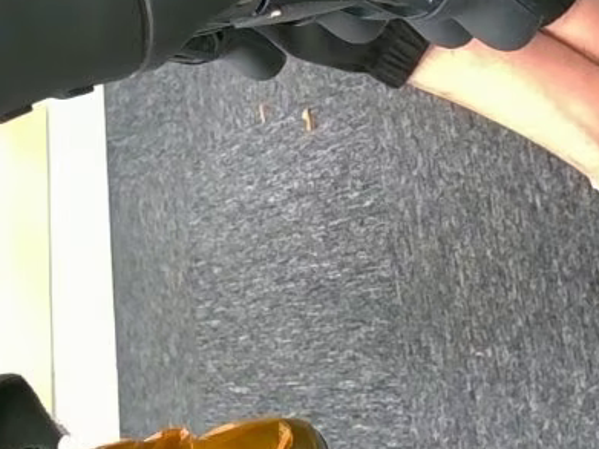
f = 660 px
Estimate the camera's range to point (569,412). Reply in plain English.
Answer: Relative to the camera, point (569,412) sits at a depth of 630 mm.
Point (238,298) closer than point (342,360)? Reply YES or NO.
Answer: NO.
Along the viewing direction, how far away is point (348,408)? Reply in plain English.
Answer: The distance from the camera to point (348,408) comes out to 878 mm.
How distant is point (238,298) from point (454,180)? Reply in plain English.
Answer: Measured point to point, point (454,180) and point (238,298) are 476 mm apart.
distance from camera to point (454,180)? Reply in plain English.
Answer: Looking through the camera, point (454,180) is about 749 mm away.
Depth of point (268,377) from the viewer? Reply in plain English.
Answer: In this image, the depth of point (268,377) is roughly 1023 mm.
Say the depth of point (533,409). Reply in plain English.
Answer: In camera coordinates, point (533,409) has a depth of 660 mm.
